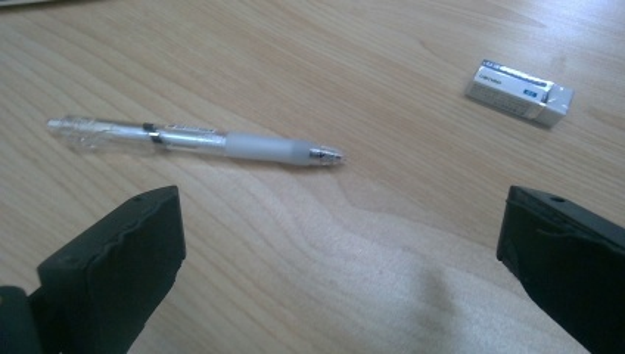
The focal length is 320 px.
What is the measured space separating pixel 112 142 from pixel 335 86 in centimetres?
11.6

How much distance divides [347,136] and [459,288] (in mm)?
81

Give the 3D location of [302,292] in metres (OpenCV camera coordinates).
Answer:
(-0.003, 0.044, 0.123)

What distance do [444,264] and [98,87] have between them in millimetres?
199

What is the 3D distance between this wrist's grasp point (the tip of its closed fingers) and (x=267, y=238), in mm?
39

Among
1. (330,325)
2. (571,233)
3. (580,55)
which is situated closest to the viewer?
(571,233)

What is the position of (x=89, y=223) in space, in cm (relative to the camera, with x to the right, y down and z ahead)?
(-9.8, 2.1, 14.0)

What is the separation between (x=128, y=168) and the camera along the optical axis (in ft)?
0.500

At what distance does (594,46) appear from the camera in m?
0.178

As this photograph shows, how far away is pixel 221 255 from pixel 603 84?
207 mm

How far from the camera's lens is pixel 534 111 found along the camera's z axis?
15.2cm

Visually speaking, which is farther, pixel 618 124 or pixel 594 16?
pixel 594 16

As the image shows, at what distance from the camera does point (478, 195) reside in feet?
0.455

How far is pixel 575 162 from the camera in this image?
5.68 inches

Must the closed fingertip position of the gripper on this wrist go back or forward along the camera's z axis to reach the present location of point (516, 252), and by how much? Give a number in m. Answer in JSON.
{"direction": "back", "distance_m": 0.033}

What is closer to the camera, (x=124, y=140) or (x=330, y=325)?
(x=330, y=325)

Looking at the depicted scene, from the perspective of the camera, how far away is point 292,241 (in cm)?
13.2

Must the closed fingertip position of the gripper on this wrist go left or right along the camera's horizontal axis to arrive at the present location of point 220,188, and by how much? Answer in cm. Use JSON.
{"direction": "left", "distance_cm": 5.0}

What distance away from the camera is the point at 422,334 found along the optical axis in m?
0.114

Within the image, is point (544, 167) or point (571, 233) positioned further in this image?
point (544, 167)

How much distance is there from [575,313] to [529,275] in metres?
0.012

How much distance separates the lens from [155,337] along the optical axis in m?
0.117

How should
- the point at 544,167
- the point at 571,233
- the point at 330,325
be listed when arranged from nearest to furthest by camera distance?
1. the point at 571,233
2. the point at 330,325
3. the point at 544,167

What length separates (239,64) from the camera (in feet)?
0.602

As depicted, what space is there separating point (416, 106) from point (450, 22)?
0.072 metres

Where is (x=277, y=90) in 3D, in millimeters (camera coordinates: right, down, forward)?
(-18, -46, 172)

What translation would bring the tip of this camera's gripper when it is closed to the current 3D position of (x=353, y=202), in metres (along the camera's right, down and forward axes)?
(0.009, 0.005, 0.027)
